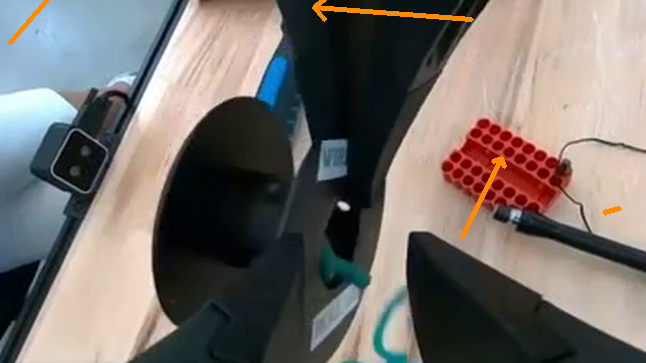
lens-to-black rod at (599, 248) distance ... 29.6 centimeters
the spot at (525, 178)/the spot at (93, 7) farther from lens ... the spot at (93, 7)
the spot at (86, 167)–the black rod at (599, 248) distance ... 36.9 centimeters
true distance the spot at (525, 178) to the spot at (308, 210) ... 24.0 centimeters
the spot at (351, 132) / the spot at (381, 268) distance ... 22.7 centimeters
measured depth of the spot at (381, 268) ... 34.1 centimeters
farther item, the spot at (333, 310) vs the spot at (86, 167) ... the spot at (86, 167)
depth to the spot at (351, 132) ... 12.6 centimeters
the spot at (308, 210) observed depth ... 12.0 centimeters
